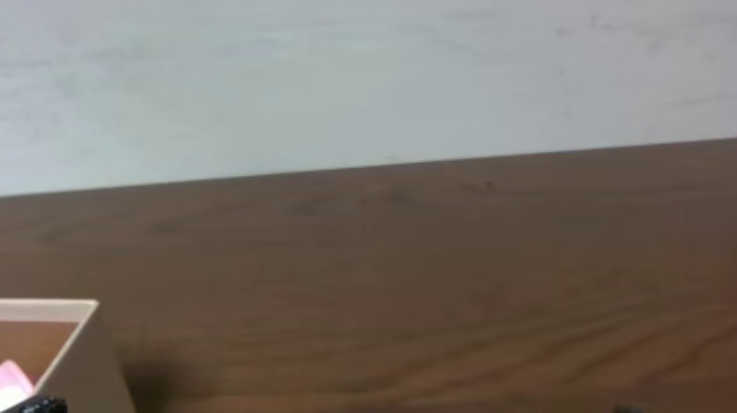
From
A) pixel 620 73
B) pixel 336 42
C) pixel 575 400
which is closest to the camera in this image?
pixel 575 400

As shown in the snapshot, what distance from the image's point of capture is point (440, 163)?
62.9 cm

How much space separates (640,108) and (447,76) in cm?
22.1

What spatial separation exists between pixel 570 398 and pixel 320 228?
0.851 ft

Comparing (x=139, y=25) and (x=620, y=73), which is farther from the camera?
(x=620, y=73)

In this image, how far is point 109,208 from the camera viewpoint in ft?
1.815

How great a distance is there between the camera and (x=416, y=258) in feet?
1.505

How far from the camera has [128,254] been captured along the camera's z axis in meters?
0.474

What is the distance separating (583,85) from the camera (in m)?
0.616

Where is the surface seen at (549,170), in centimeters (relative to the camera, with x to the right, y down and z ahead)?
(18.9, -3.7, 60.7)

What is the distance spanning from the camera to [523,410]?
314mm

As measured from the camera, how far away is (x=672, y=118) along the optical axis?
0.648m

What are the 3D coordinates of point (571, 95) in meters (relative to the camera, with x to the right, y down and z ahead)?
(0.215, -0.117, 0.620)

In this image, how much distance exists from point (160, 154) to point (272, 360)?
1.069 feet

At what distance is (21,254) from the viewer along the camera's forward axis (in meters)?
0.477

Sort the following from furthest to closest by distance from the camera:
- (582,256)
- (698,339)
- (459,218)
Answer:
1. (459,218)
2. (582,256)
3. (698,339)

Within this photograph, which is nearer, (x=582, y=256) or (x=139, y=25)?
(x=582, y=256)

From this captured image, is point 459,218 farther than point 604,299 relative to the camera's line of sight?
Yes

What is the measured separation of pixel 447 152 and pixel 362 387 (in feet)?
1.167

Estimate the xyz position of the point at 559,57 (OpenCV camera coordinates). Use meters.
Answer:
(0.195, -0.152, 0.600)

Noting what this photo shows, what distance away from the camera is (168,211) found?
0.542 m

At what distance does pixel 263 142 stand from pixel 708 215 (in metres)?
0.426

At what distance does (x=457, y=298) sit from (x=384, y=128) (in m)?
0.254
